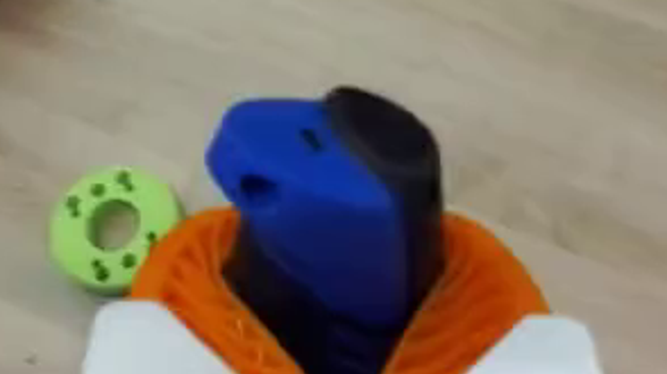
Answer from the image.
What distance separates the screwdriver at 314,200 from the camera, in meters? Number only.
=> 0.14
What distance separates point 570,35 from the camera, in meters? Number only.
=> 0.60
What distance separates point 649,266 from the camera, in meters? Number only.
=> 0.53
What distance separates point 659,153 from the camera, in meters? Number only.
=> 0.56
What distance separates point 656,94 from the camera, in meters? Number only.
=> 0.58
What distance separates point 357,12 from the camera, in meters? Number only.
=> 0.63
